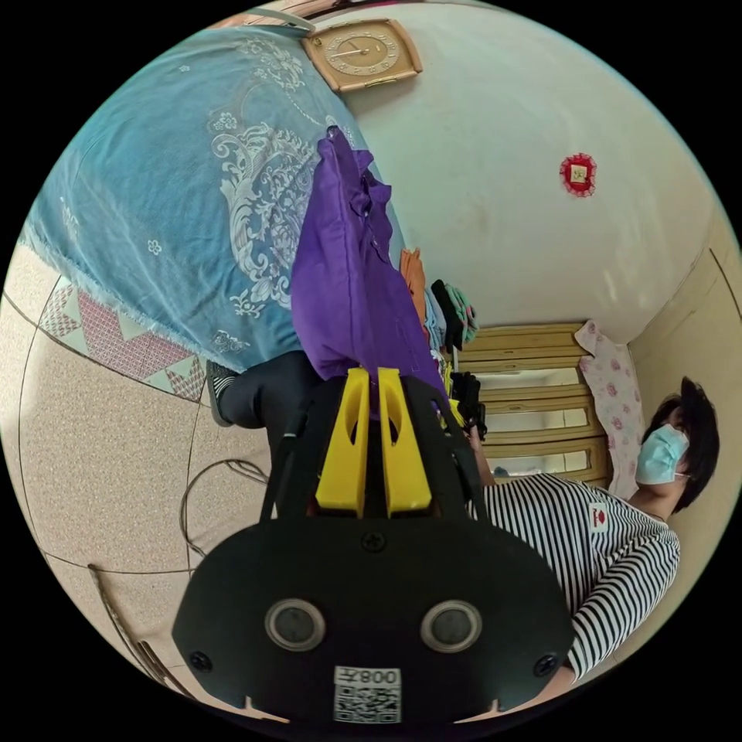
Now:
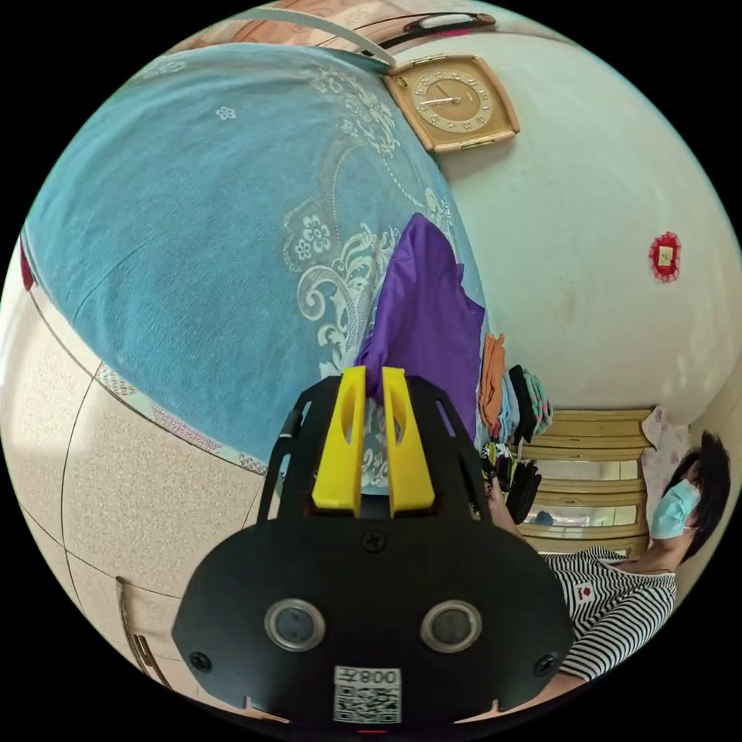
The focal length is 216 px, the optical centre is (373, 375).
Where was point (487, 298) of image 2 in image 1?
[399, 216]
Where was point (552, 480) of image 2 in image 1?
[493, 390]
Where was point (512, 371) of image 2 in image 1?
[433, 285]
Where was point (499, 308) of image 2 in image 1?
[412, 227]
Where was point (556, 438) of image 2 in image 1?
[490, 352]
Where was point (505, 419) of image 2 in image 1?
[432, 326]
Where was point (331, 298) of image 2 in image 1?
[234, 151]
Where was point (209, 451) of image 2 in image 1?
[140, 381]
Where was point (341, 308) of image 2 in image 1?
[241, 157]
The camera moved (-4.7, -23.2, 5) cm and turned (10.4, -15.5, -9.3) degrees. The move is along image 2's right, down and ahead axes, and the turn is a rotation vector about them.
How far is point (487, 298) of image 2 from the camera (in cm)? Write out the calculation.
Same point in image 1: (399, 216)
Lens distortion: too large to triangulate
Estimated depth ≈ 105.2 cm
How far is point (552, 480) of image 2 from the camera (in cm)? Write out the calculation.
Same point in image 1: (493, 390)
Lens distortion: too large to triangulate
Estimated depth ≈ 127.8 cm
